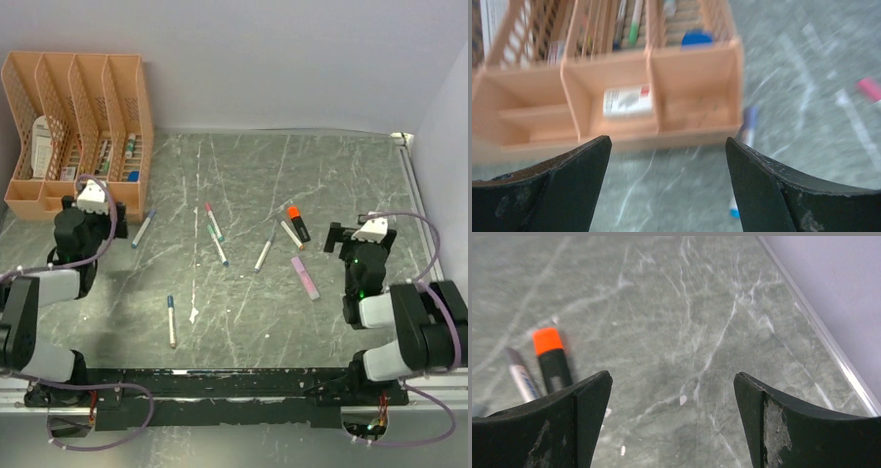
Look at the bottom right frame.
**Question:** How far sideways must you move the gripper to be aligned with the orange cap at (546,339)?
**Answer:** left 14.5 centimeters

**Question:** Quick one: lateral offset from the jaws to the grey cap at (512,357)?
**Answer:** left 18.3 centimeters

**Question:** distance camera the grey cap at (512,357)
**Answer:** 23.4 centimeters

